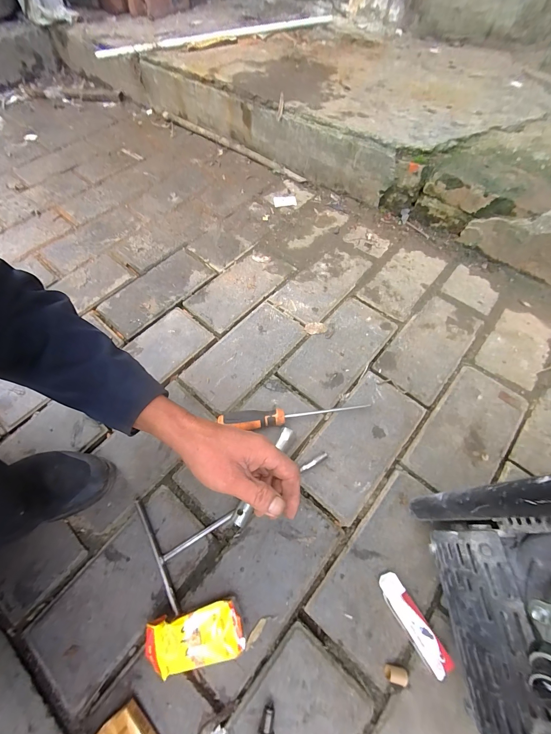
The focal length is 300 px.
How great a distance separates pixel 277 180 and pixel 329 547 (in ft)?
2.959

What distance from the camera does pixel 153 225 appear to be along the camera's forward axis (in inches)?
29.65

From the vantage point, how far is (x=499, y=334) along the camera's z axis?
0.599 m

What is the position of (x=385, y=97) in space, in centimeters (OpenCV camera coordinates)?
(27.8, -69.2, 77.2)

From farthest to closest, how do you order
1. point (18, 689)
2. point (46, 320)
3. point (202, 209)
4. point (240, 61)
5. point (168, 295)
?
point (240, 61) > point (202, 209) > point (168, 295) > point (18, 689) > point (46, 320)

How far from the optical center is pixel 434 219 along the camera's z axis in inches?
27.60

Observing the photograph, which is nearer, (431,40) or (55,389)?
(55,389)

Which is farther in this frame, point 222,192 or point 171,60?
point 171,60

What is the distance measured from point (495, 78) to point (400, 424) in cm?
101.6

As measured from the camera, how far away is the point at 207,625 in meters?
0.347

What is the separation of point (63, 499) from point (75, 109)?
1.409 meters

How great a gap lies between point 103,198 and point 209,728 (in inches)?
42.30

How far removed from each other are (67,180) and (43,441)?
79.7 cm

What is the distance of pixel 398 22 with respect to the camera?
1017mm

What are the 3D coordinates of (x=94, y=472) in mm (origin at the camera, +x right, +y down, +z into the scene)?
(-266, 154, 420)

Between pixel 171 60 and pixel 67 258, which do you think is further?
pixel 171 60

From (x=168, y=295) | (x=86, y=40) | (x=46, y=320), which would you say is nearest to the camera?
(x=46, y=320)

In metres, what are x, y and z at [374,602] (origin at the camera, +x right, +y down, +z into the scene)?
(0.125, 0.304, 0.384)

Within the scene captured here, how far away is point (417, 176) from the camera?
668 millimetres

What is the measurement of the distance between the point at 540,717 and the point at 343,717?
7.91 inches

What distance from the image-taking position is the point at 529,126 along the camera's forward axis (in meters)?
0.684

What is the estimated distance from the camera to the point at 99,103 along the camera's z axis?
43.00 inches

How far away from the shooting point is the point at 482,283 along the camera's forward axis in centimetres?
66.1
